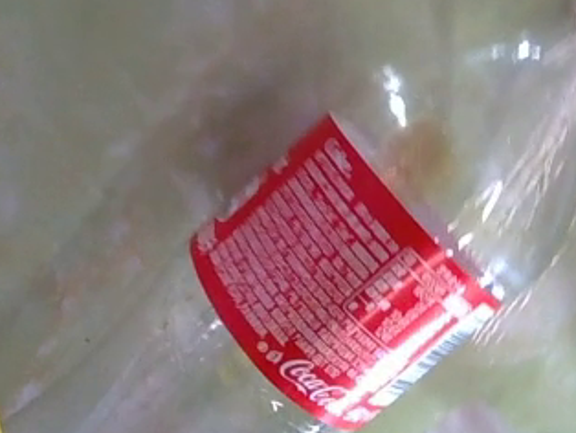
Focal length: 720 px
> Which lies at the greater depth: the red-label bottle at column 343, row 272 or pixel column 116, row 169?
pixel column 116, row 169
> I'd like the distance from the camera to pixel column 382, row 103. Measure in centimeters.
around 19.8 centimeters
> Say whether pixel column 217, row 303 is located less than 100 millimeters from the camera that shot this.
no
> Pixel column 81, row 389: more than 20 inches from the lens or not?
no
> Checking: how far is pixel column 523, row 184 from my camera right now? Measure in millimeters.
around 205 millimeters
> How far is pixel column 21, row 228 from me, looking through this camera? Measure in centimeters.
around 20.9 centimeters
